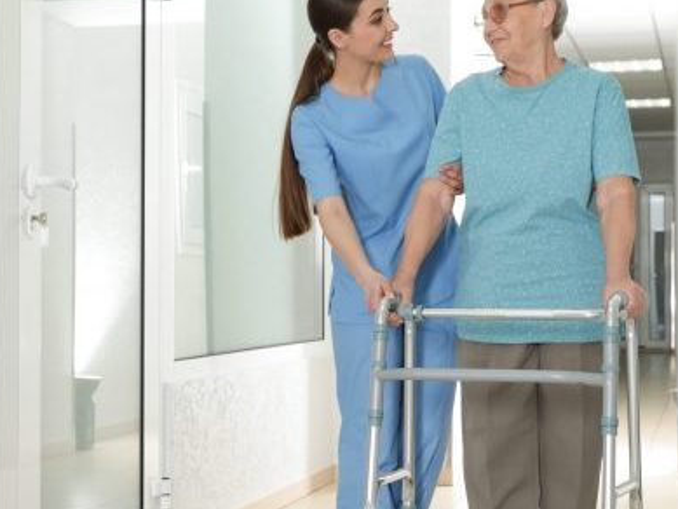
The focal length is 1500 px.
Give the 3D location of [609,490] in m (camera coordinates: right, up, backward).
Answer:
(0.42, -0.37, -2.35)

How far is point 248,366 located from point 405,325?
204 centimetres

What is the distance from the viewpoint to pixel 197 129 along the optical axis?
444 cm

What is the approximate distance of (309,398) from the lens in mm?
5452

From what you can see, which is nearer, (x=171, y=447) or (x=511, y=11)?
(x=511, y=11)

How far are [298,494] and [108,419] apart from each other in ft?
5.44

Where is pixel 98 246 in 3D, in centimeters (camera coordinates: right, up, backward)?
(-59, 2, -370)

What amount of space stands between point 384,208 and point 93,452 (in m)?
1.15

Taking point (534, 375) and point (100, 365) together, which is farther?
point (100, 365)

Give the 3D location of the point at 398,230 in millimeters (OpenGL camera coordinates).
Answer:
(118, 47, -2993)

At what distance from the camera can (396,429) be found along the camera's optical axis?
116 inches

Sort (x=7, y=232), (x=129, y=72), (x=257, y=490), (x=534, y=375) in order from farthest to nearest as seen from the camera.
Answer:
(x=257, y=490)
(x=129, y=72)
(x=7, y=232)
(x=534, y=375)

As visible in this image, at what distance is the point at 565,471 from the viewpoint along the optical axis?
2633 mm

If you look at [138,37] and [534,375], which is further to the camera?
[138,37]

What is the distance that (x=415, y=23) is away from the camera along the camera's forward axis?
18.3 ft

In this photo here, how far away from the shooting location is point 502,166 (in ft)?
8.37

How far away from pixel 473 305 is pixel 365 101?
564 mm

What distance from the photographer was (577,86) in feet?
8.34

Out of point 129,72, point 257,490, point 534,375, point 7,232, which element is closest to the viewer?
point 534,375

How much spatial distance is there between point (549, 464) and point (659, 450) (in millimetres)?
4385

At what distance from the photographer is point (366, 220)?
3.00 m

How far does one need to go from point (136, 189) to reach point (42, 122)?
0.60m

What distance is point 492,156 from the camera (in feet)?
8.41
